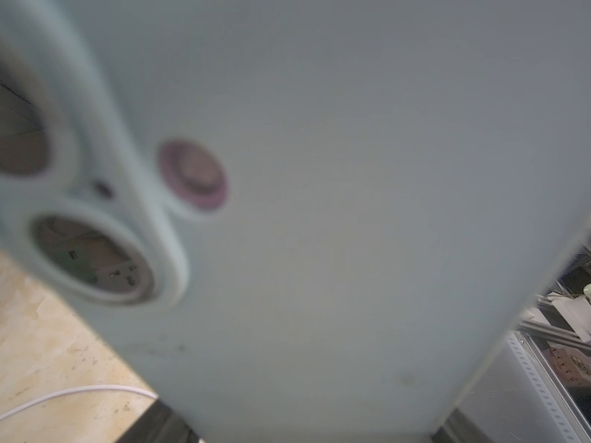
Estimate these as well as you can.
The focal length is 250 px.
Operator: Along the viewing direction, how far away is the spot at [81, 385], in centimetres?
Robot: Approximately 24.0 cm.
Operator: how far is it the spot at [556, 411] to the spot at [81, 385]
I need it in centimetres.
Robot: About 79.7 cm.
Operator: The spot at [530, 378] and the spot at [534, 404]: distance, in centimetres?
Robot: 6.3 cm or so.
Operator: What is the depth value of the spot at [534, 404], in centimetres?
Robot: Maybe 46.3 cm.
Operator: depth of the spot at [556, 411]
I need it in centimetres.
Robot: 47.3 cm from the camera.
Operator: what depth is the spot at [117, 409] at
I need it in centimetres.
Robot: I'd say 23.8 cm.
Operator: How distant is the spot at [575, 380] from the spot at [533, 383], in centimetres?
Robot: Close to 21.2 cm.
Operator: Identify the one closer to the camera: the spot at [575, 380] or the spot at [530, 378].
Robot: The nearer one is the spot at [530, 378].
